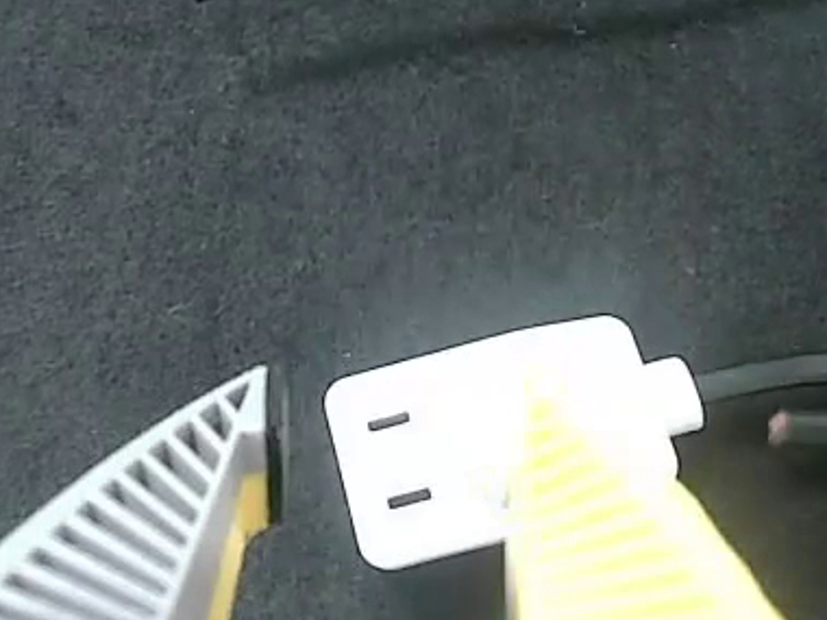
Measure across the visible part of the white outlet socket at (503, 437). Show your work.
Actual span: about 5.0 cm
Endpoints: (342, 481), (695, 386)
Span in pixels = sqrt((695 - 342)^2 + (481 - 386)^2) = 366 px
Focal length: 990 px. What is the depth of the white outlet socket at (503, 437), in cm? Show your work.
Distance from the camera = focal length * actual span / span in pixels = 990 * 5.0 / 366 = 13.5 cm
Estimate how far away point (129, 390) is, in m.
0.173
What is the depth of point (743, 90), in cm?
17.9
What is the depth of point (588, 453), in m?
0.112
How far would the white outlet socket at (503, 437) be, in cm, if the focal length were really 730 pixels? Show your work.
Distance from the camera = focal length * actual span / span in pixels = 730 * 5.0 / 366 = 10.0 cm
